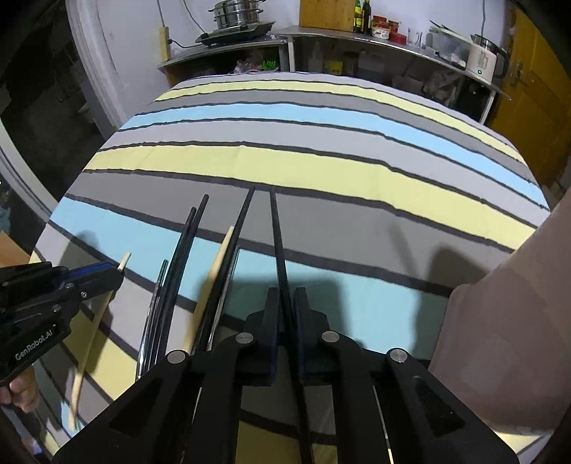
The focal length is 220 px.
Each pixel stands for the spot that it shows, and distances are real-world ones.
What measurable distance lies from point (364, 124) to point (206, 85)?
1.046 feet

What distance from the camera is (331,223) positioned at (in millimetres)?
148

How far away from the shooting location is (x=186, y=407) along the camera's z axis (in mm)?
50

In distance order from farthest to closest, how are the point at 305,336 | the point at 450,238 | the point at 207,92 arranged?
1. the point at 207,92
2. the point at 450,238
3. the point at 305,336

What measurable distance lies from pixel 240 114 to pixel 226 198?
0.144 m

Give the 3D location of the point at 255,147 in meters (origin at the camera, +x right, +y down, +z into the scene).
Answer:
(-0.027, -0.088, 0.199)

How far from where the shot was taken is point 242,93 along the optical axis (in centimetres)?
28.3

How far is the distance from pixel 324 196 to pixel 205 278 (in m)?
0.103

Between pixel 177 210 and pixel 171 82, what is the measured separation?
131.7 centimetres

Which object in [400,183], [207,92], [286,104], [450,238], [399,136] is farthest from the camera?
[207,92]

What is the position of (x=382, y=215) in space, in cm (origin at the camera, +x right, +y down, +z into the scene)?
(7.2, -1.7, 14.8)

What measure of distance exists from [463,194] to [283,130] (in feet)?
0.641

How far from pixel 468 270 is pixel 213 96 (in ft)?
1.314

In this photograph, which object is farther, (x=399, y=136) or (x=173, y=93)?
(x=173, y=93)

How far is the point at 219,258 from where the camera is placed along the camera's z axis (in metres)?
0.142

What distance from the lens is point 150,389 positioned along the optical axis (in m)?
0.048

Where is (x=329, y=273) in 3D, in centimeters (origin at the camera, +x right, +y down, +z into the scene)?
(2.8, 2.1, 13.1)

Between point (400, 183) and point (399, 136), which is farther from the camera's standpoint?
point (399, 136)

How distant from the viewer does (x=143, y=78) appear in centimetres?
75.7

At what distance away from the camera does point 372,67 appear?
2.910 feet

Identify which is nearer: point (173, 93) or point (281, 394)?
point (281, 394)

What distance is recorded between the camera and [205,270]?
0.456ft

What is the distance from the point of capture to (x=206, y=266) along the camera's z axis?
141 millimetres
